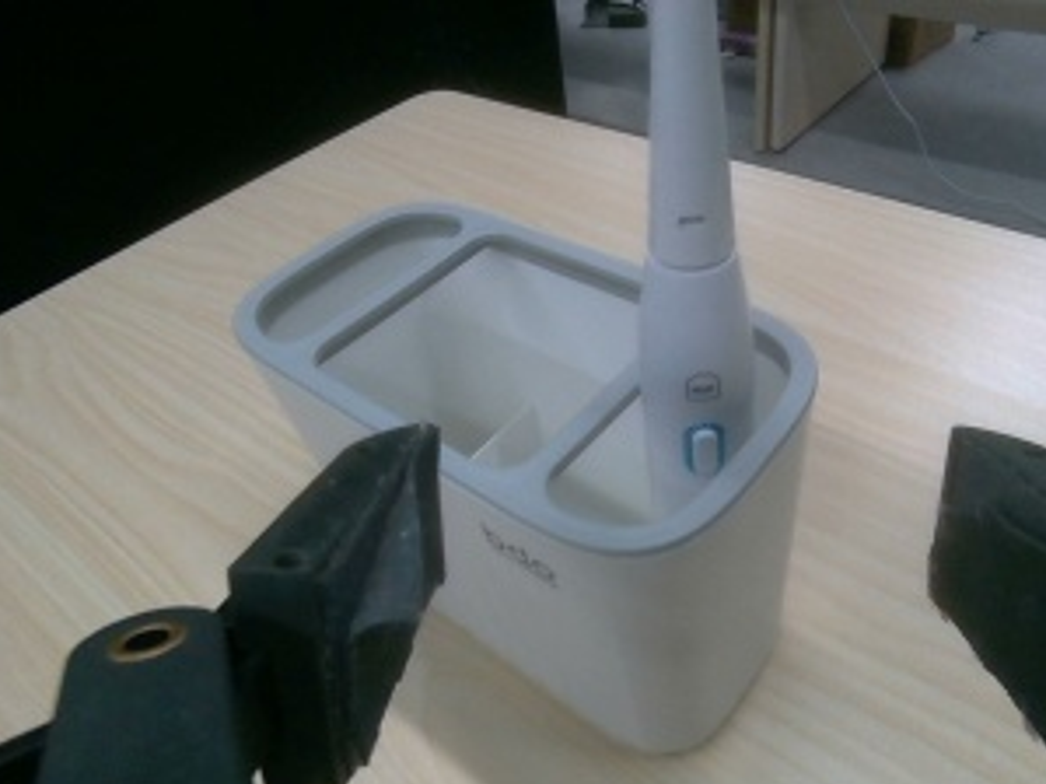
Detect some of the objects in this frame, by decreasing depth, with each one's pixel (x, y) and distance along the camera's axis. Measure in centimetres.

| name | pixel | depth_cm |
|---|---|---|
| white toothbrush holder | [519, 344] | 25.6 |
| white electric toothbrush | [697, 362] | 14.6 |

